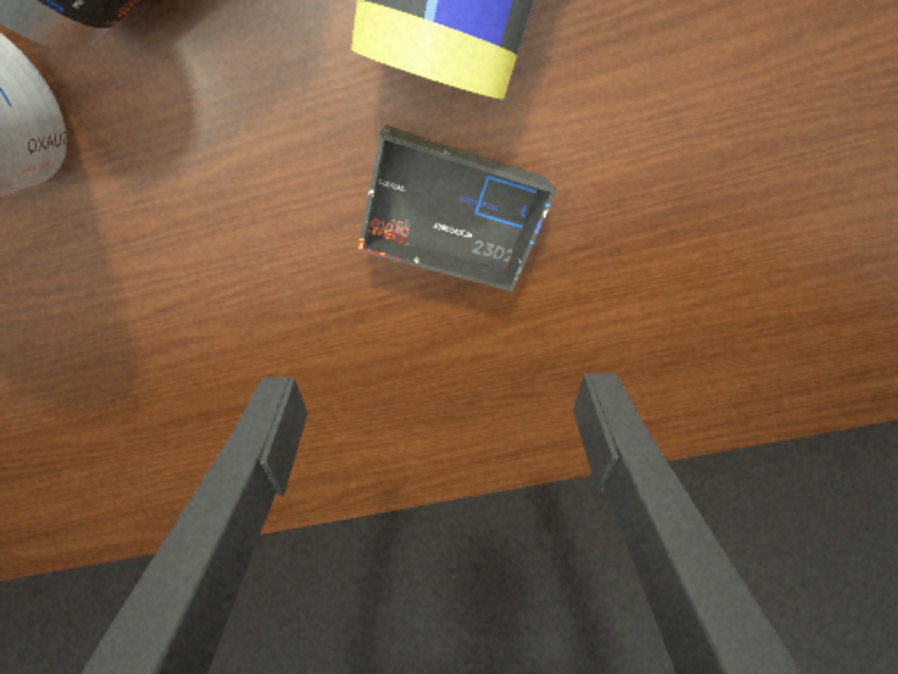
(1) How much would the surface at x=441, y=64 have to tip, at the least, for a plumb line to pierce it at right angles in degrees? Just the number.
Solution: 5
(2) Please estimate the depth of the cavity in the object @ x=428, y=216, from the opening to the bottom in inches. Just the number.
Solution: 0.9
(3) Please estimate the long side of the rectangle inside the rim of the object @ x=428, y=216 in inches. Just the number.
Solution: 3.2
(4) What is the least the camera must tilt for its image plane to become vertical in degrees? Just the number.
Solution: 56
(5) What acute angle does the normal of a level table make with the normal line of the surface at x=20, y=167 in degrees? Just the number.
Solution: 90
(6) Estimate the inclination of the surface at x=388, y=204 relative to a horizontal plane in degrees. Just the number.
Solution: 0
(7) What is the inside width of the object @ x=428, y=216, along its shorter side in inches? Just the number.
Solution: 2.1
